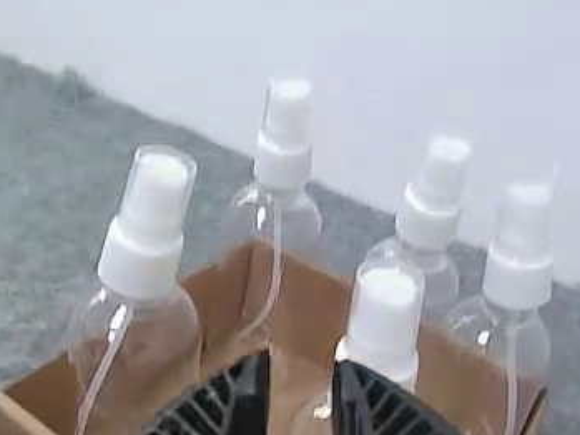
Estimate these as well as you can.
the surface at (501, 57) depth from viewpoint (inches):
18.0
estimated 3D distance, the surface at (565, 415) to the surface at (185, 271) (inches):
8.7
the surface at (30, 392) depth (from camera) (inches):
11.0
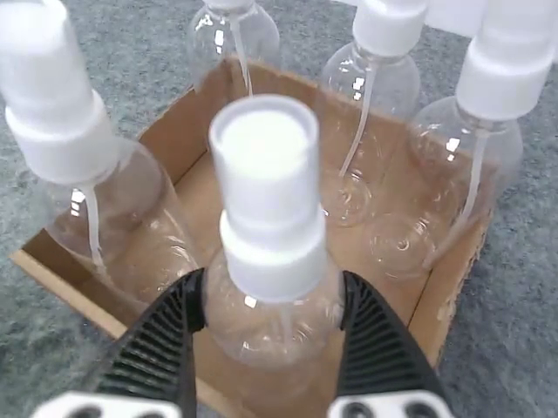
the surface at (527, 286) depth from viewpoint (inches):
8.4
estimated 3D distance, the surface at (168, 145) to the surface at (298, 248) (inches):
6.0
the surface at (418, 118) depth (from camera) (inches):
6.1
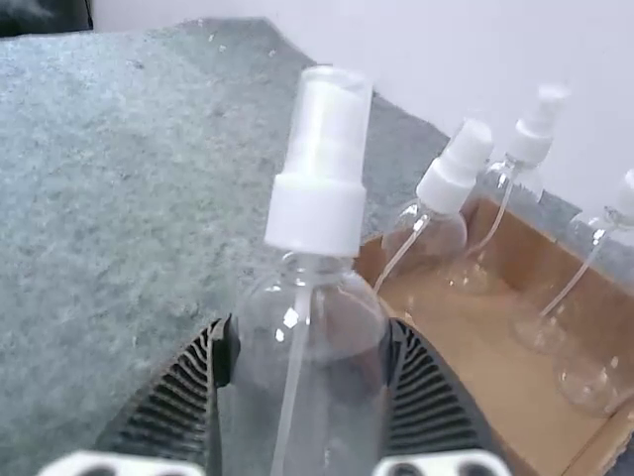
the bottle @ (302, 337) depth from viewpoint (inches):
4.2
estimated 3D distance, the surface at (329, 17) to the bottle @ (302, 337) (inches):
23.5
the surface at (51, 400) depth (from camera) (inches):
8.9
